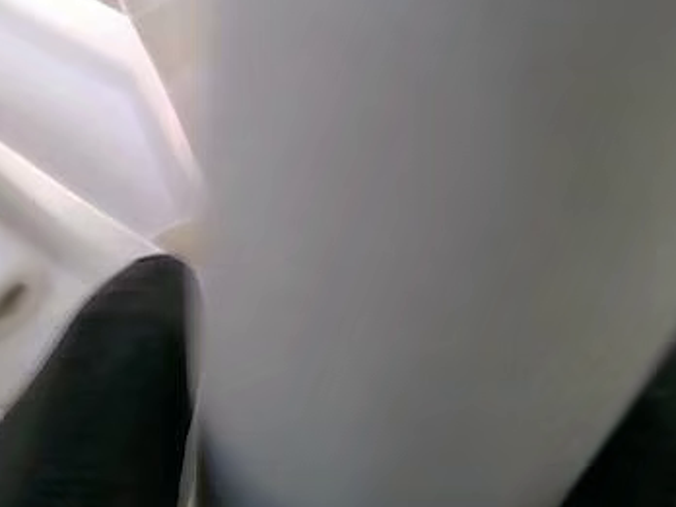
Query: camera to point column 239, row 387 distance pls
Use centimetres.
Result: 6 cm
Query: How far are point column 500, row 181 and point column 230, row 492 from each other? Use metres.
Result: 0.04 m
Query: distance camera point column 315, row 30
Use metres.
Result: 0.05 m
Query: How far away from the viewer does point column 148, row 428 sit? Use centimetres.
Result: 7 cm
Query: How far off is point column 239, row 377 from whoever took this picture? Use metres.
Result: 0.06 m
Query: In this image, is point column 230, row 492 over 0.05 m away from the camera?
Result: Yes
